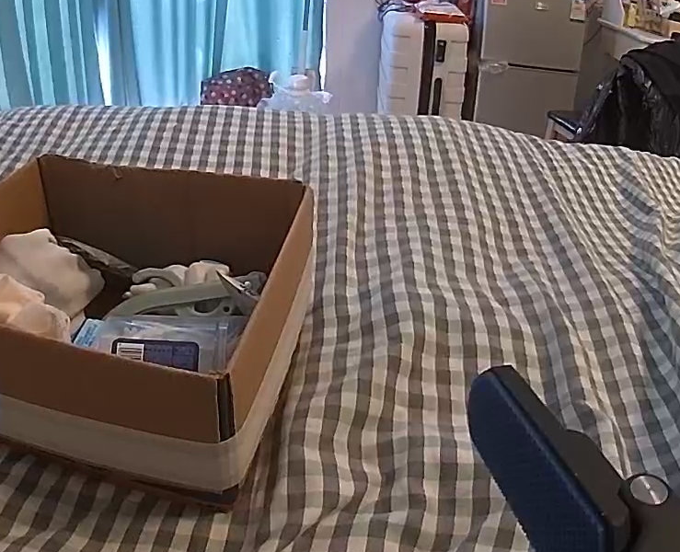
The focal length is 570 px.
Looking at this photo, would you say the box at pixel x=89, y=384 is nearer to the camera than the blue packet at pixel x=158, y=342? Return a boolean.
Answer:
True
Who is nearer to the camera, point x=155, y=67 or point x=468, y=325?
Answer:
Point x=468, y=325.
camera to point x=590, y=9 distance pls
Answer:
About 193.0 cm.
Guess how far point x=181, y=424 is from the lens.
Answer:
About 24.0 cm.
Is point x=307, y=522 less than 20 cm from the camera? Return a boolean.
Answer:
False
farther from camera: point x=302, y=146 or point x=290, y=100?
Answer:
Point x=290, y=100.
How far is the blue packet at pixel x=158, y=342 from point x=181, y=424?
Answer:
About 7.4 cm.
Compute the norm of the vector from the box at pixel x=89, y=384 to point x=307, y=522.
Answer:
About 12.8 cm.
